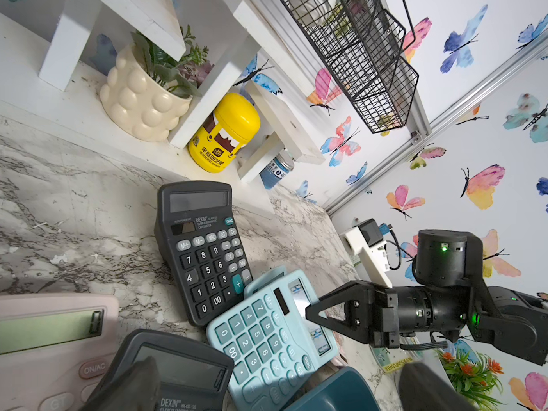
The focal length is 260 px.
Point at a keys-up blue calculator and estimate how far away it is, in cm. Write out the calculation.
Position in the image: (278, 347)
Endpoints: (234, 306), (305, 381)
Size in the image = sqrt((305 - 234)^2 + (381 - 306)^2) = 103 px
Physical size: about 12.0 cm
Distance from the camera = focal length * physical size / size in the image = 260 * 12.0 / 103 = 30.3 cm
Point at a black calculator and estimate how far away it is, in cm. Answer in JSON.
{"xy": [200, 243], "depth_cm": 30.2}
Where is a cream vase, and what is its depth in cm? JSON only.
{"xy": [145, 109], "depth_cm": 34.0}
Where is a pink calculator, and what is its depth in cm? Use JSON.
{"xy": [4, 362], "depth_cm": 15.4}
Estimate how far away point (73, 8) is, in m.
0.27
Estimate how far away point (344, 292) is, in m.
0.32
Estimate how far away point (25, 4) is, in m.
0.34
